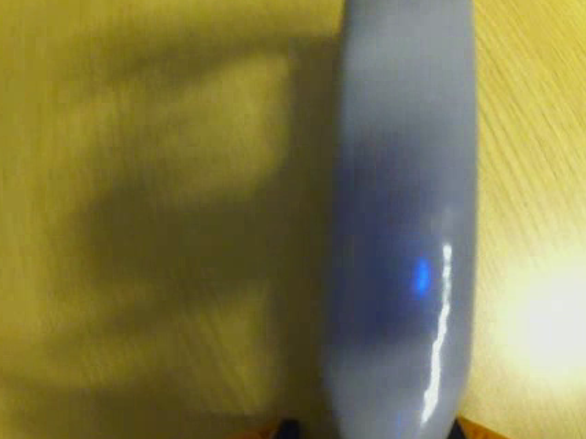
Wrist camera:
depth of the desk at (114, 141): 163 mm
the spot at (133, 161)-the broom at (400, 251) closer to camera: the broom at (400, 251)
measured depth of the spot at (18, 132): 175 mm
the spot at (59, 427) range from camera: 154 mm
camera depth of the spot at (280, 168): 149 mm
the spot at (314, 58) distance to camera: 152 mm
